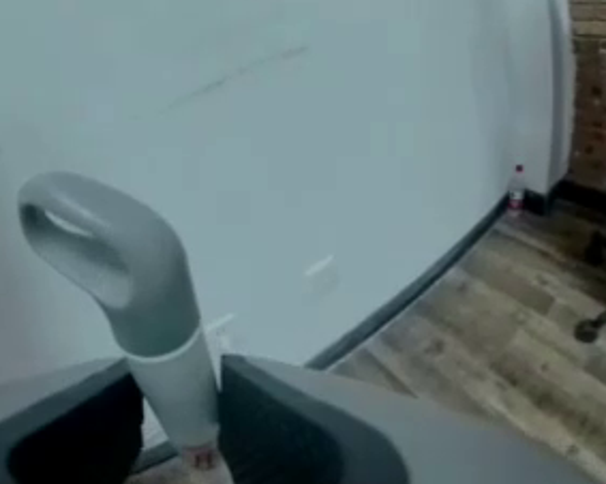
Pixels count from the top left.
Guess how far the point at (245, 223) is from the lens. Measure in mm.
635 millimetres
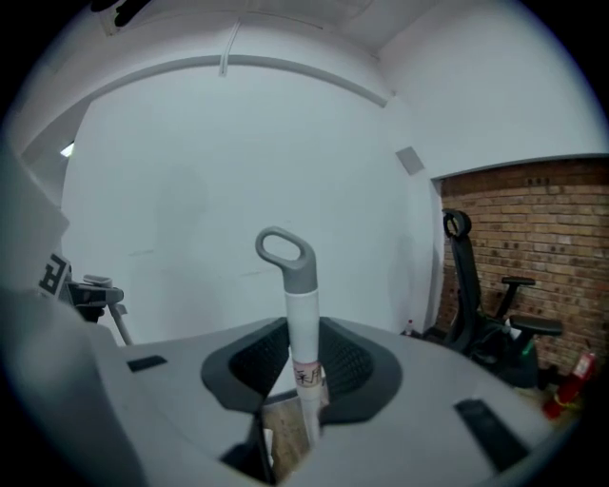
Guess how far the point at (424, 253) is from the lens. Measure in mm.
931 millimetres
